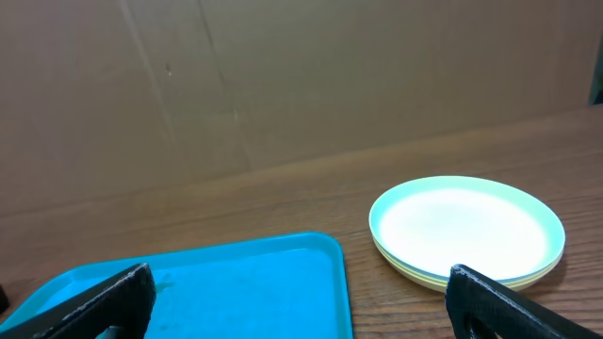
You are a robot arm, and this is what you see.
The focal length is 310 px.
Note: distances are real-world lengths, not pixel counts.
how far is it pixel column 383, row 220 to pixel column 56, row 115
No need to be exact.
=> Approximately 27 inches.
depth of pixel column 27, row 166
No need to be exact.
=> Approximately 27 inches.
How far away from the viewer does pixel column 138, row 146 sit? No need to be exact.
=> Approximately 26 inches.
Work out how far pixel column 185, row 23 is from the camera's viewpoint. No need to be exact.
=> Approximately 21 inches.
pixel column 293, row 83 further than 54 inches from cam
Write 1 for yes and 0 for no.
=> 0
